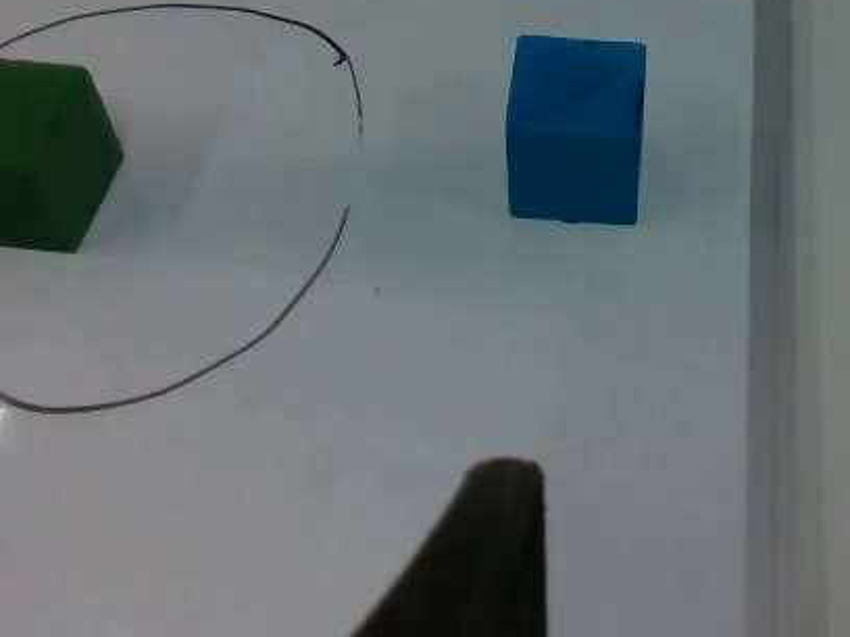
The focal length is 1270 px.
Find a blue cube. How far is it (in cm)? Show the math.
Position in the image: (580, 88)
Edges: (568, 221), (580, 41)
Size in the image = √((580 − 568)² + (221 − 41)²) = 180 px
True size ≈ 6.8 cm
Distance from the camera = focal length × true size / size in the image = 1270 × 6.8 / 180 = 48.0 cm
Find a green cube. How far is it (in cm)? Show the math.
Position in the image: (28, 155)
Edges: (17, 245), (34, 63)
Size in the image = √((34 − 17)² + (245 − 63)²) = 183 px
True size ≈ 6.6 cm
Distance from the camera = focal length × true size / size in the image = 1270 × 6.6 / 183 = 45.8 cm
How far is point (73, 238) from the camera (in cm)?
46.6
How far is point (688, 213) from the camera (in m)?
0.482
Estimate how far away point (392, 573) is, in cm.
38.7
